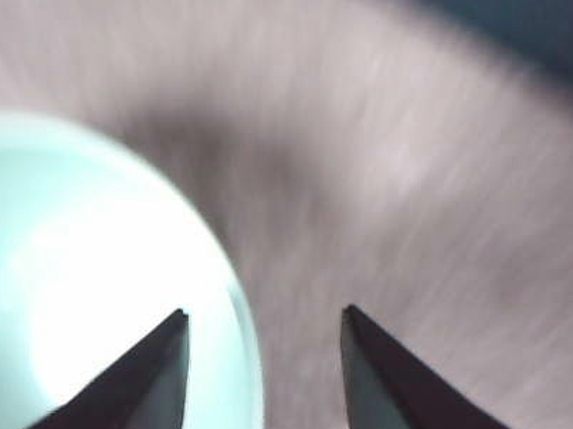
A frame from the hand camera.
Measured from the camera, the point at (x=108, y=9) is 19.7 centimetres away.
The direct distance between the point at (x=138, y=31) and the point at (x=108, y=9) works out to 1.3 centimetres.
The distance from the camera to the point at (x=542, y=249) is 17.9 centimetres.
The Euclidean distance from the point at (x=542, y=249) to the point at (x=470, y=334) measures 3.1 centimetres.
